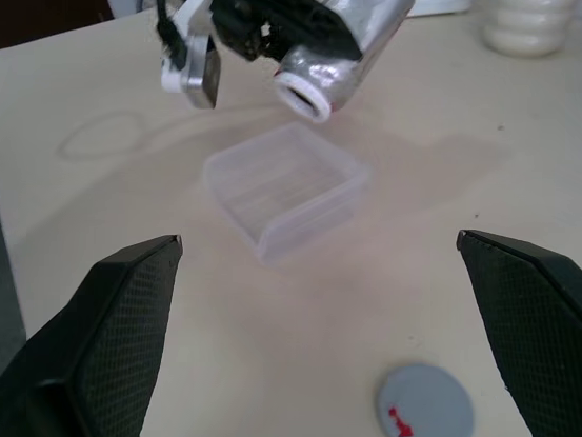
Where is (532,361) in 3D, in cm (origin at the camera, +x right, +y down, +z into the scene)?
(4.3, 2.6, 7.5)

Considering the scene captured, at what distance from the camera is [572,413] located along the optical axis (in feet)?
0.212

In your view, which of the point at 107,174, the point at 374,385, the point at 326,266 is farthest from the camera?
the point at 107,174

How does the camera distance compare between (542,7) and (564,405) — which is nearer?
(564,405)

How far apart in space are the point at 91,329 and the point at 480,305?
8.0 cm

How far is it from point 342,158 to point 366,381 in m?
0.210

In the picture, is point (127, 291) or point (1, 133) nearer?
point (127, 291)

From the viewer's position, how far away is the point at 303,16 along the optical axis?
26.0cm

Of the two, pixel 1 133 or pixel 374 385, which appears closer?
pixel 374 385

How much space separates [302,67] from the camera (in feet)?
0.891

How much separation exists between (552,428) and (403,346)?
192 millimetres

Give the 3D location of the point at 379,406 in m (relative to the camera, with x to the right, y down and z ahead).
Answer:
(0.048, 0.103, 0.227)

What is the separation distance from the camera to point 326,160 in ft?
1.285

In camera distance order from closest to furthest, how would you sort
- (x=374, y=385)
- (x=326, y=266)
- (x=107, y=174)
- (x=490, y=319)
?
(x=490, y=319) < (x=374, y=385) < (x=326, y=266) < (x=107, y=174)

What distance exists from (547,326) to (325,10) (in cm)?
23.8

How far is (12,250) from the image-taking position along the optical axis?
33.9 centimetres

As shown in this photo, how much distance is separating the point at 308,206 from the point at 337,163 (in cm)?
10.0

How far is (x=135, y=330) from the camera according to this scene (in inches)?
2.88

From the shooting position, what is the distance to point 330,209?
0.317 meters

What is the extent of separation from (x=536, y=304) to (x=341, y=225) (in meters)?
0.260

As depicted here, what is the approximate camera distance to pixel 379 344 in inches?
10.10

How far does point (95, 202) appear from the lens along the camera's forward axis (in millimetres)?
375

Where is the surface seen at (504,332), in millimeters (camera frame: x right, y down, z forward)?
(43, 23, 84)
